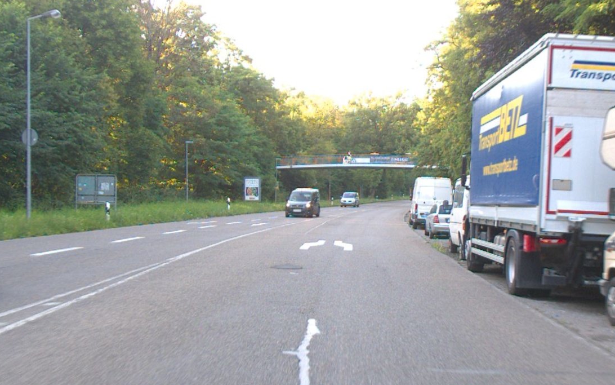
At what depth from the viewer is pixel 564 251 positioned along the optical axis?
13.4 metres

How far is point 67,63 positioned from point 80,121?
3.11 meters

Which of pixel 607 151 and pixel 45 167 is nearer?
pixel 607 151

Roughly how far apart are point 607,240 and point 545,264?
2215 mm

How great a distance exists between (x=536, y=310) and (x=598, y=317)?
2.79ft

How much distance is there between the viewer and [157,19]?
7315cm

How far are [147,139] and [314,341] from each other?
5264 centimetres

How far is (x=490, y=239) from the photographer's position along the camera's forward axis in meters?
18.4

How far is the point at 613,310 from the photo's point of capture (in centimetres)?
1187

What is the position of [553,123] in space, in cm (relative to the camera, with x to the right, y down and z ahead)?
(361, -97, 1320)

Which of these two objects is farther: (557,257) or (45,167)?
(45,167)

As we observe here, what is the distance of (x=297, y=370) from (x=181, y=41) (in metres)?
68.8

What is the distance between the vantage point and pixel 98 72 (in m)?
57.7

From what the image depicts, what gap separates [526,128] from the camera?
48.4 feet

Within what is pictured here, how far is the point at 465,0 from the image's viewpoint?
48.6 m

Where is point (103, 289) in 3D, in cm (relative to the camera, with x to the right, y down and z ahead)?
(-311, 141, 1409)

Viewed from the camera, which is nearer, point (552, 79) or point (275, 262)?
point (552, 79)

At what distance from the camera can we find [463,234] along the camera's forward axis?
2509 centimetres

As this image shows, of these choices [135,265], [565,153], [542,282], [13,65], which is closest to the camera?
[565,153]

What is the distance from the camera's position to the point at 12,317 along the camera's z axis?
1085 centimetres

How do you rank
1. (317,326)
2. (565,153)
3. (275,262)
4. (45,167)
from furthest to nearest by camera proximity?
(45,167)
(275,262)
(565,153)
(317,326)

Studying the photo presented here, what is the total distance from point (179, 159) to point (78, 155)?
30.7m

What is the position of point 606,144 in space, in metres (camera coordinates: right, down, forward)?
(3.98, -0.61, 11.93)
